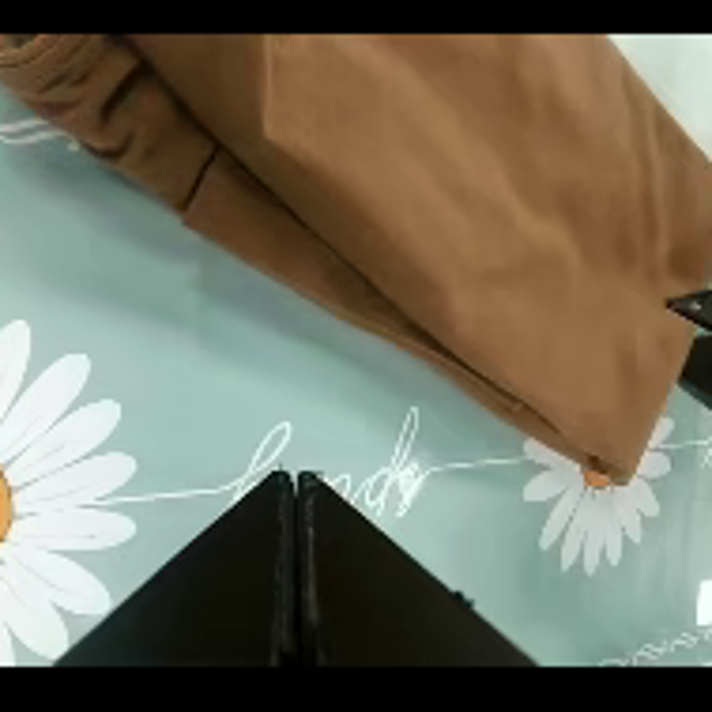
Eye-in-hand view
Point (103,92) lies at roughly 27.7 centimeters from the camera.
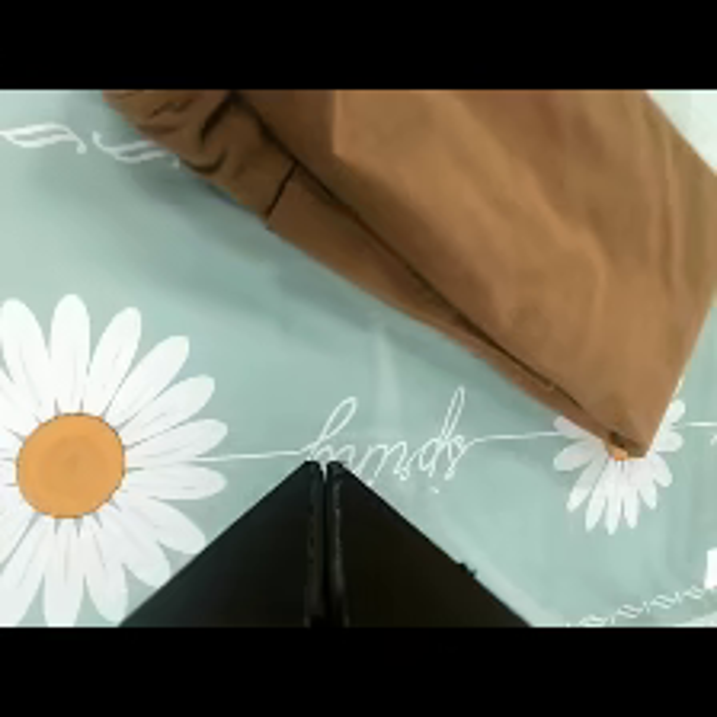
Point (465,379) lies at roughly 37.5 centimeters from the camera.
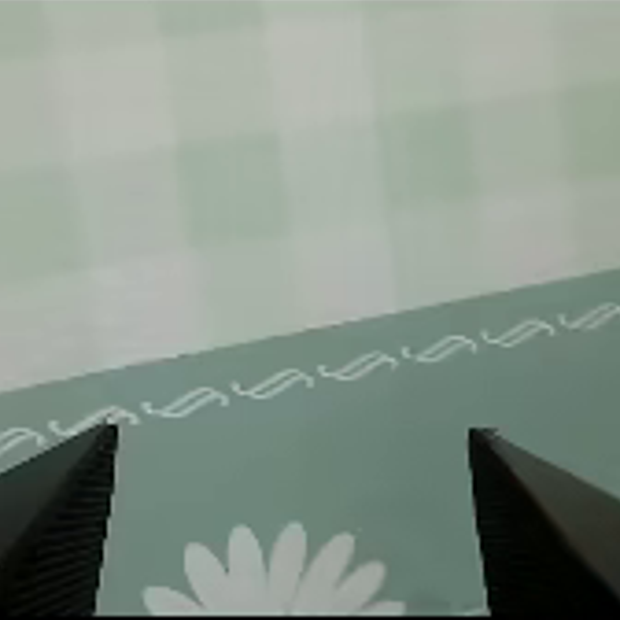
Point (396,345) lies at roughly 35.8 centimeters from the camera.
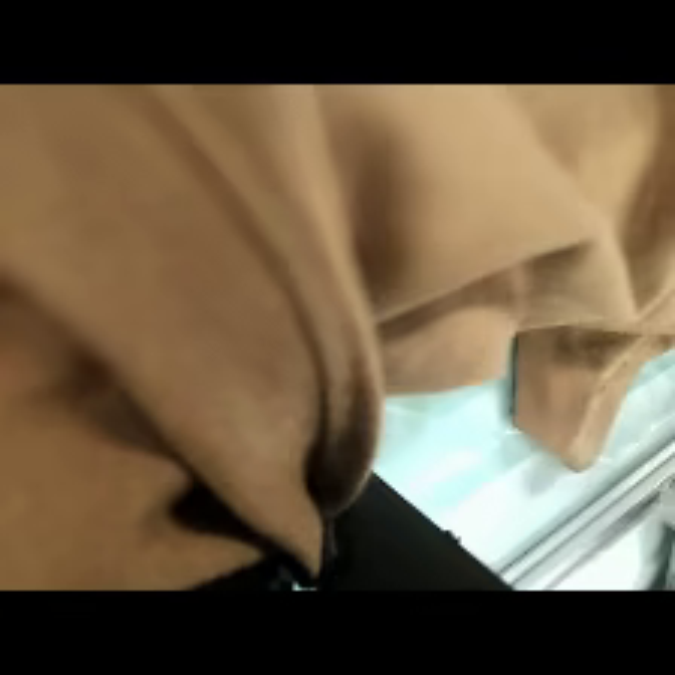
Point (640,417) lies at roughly 40.0 centimeters from the camera.
